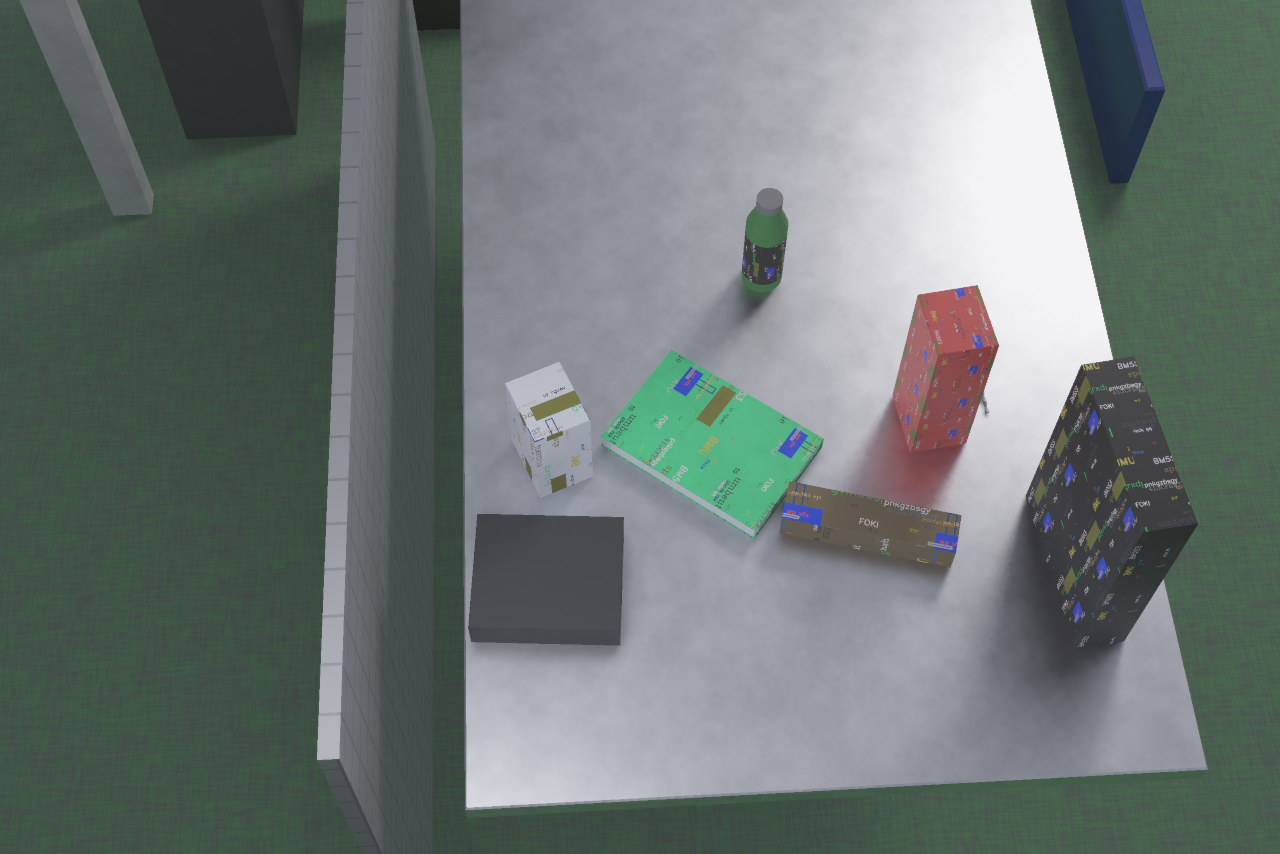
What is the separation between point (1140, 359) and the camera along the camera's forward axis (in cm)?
270.5

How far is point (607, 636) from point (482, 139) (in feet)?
2.31

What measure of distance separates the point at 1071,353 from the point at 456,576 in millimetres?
981

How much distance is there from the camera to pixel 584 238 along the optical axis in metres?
2.08

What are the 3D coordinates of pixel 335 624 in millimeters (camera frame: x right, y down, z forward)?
(-286, 186, 1606)

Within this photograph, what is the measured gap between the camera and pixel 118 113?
2663 mm

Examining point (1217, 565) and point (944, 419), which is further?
point (1217, 565)

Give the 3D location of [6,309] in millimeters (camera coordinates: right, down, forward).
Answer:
(-1019, -189, 2749)

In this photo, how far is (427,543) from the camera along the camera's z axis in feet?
8.03

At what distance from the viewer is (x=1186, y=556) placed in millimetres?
2533

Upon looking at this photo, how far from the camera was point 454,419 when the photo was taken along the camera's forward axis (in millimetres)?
2648

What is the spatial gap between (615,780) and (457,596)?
0.81m

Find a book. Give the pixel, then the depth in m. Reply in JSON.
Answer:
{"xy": [712, 443], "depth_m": 1.909}

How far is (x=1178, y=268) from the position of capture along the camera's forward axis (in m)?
2.79

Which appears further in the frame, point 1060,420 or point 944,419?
point 944,419

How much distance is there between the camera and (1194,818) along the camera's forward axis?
233.4cm

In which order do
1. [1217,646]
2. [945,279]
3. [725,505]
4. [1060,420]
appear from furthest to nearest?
[1217,646] > [945,279] > [725,505] > [1060,420]

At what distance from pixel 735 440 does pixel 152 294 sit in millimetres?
1258
